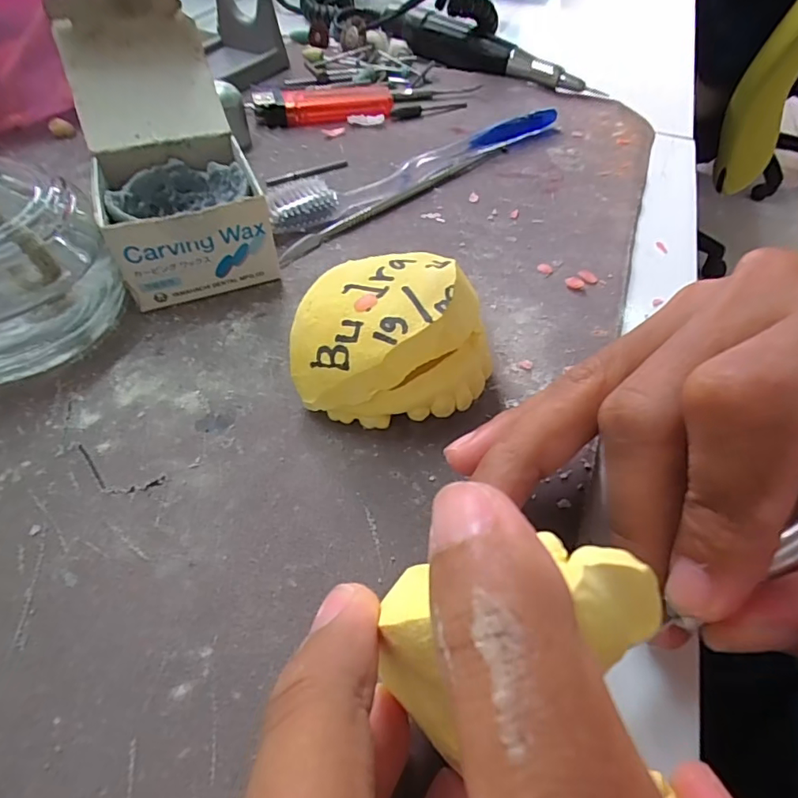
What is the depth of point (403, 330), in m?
0.141
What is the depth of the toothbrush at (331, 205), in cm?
25.7
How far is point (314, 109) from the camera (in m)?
0.290
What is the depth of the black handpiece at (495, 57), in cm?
34.3
